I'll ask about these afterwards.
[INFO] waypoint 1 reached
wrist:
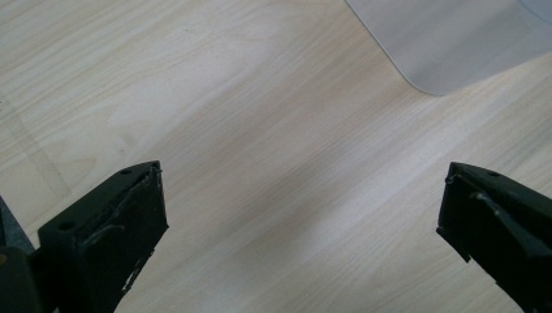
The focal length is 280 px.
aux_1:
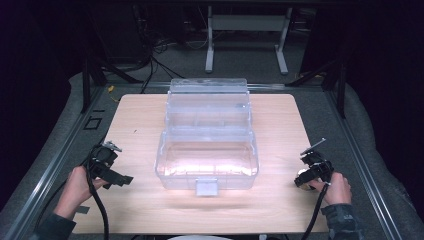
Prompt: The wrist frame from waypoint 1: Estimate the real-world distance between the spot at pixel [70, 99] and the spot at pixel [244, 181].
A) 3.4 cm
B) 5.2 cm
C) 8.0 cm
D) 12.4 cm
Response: D)

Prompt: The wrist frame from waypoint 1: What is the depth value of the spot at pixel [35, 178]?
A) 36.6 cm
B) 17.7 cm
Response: B)

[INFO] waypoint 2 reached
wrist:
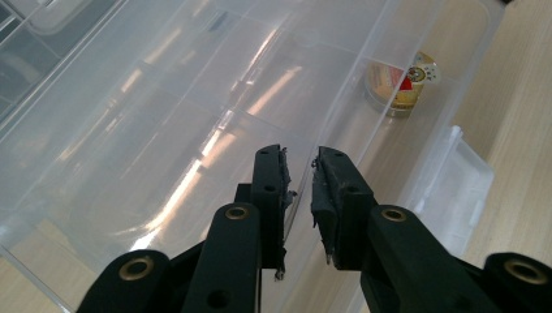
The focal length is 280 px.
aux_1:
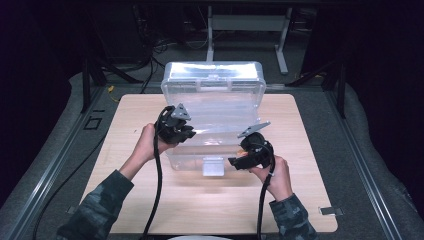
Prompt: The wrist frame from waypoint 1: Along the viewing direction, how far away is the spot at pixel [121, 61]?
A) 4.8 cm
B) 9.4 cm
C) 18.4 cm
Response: C)

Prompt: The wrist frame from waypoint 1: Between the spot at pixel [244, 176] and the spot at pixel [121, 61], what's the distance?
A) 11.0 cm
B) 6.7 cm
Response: A)

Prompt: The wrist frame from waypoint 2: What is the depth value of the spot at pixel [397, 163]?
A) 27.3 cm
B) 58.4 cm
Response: A)

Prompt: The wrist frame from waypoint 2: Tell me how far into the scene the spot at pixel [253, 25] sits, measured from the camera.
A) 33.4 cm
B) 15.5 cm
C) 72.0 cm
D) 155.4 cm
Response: A)

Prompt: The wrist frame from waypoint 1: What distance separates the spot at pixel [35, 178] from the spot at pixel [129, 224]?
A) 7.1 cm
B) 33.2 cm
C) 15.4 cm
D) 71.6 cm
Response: C)

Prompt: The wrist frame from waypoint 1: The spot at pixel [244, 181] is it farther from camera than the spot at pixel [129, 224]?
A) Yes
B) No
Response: A)

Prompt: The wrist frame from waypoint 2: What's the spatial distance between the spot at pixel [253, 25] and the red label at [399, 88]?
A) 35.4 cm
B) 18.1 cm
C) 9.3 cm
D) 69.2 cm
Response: B)

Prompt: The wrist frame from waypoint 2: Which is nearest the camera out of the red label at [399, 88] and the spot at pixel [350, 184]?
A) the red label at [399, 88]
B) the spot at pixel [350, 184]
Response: B)

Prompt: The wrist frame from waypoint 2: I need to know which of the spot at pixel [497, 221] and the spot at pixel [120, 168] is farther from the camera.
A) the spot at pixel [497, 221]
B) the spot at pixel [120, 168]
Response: B)

